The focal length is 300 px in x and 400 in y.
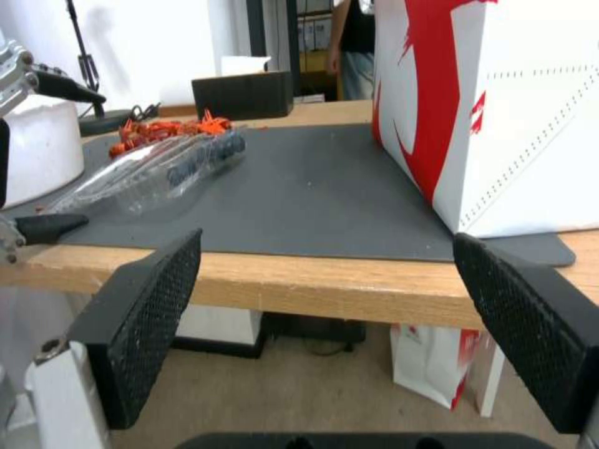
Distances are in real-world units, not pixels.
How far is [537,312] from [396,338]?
106.1cm

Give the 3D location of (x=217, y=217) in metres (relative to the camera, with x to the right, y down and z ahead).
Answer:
(-0.089, -0.009, 0.328)

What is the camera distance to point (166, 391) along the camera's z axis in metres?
1.169

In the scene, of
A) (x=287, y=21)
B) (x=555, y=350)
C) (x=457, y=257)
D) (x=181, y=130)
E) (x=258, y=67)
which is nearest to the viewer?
(x=555, y=350)

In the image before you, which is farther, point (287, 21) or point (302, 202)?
point (287, 21)

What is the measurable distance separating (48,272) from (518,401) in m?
1.286

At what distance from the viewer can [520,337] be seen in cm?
8.5

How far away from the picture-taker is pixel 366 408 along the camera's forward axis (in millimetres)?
1047

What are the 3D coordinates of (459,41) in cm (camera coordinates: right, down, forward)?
(11.7, -10.4, 22.1)

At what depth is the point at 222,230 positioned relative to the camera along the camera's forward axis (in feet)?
0.999

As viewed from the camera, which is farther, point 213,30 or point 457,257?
point 213,30

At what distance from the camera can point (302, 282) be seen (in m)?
0.235

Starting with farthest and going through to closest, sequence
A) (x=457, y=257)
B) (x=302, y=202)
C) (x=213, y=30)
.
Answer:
(x=213, y=30) → (x=302, y=202) → (x=457, y=257)

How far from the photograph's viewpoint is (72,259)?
0.286 meters

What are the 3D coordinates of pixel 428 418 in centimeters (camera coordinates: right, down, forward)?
(42.6, 47.3, 100.4)

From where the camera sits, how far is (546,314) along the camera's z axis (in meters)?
0.076

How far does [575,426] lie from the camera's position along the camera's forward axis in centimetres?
7.3

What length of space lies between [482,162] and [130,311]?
0.802ft

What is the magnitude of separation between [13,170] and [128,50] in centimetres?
64.7

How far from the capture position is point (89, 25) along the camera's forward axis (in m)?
0.903

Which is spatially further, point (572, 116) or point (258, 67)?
point (258, 67)

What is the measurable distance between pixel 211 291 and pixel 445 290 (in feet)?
0.593

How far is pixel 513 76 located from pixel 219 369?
4.021 feet
